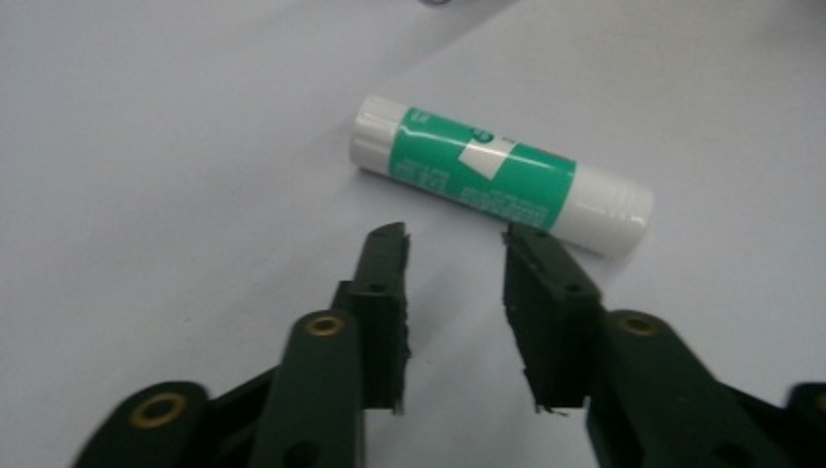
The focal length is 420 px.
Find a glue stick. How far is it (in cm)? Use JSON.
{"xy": [501, 176], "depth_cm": 13.3}
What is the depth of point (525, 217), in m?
0.14
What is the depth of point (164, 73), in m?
0.17
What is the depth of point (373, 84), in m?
0.18
